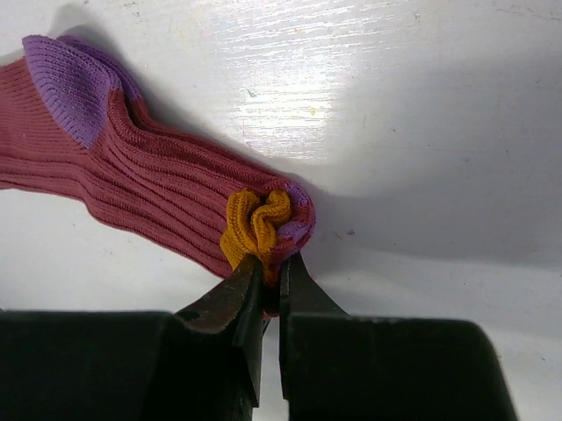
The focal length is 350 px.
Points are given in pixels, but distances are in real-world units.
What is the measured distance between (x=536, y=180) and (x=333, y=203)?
0.217 feet

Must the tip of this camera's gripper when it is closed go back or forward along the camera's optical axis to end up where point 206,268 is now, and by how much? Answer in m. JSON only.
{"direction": "forward", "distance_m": 0.038}

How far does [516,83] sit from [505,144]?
0.017 metres

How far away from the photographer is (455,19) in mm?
84

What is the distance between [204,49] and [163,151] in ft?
0.161

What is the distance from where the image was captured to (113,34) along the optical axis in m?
0.129

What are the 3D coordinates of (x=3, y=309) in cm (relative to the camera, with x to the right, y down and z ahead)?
(-46.7, 16.5, 56.1)

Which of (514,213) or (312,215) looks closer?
(514,213)

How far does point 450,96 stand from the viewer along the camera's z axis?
0.095 meters

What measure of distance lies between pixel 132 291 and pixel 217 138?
0.196m

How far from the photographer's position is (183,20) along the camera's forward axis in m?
0.114

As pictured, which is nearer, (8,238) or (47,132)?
(47,132)

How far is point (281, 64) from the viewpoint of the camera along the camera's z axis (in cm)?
11.0

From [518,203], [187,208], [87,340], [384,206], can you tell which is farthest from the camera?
[187,208]

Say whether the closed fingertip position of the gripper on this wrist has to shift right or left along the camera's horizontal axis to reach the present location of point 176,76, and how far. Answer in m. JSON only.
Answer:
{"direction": "left", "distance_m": 0.037}

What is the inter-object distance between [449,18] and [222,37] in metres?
0.068

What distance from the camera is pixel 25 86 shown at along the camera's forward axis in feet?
0.541

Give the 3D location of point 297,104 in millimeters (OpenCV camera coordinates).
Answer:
(3, -35, 116)

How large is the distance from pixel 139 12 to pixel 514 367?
0.208m

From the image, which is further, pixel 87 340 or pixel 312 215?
pixel 312 215

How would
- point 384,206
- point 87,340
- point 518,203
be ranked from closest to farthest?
point 87,340, point 518,203, point 384,206

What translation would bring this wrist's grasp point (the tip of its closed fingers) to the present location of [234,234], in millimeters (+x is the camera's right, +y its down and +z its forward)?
(-16, -8, -15)

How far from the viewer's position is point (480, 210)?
112 millimetres

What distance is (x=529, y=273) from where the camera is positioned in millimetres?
119

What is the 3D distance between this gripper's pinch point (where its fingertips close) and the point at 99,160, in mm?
99

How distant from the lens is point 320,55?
10.3cm

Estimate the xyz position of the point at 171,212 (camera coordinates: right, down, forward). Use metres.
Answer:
(-0.057, 0.002, 0.170)
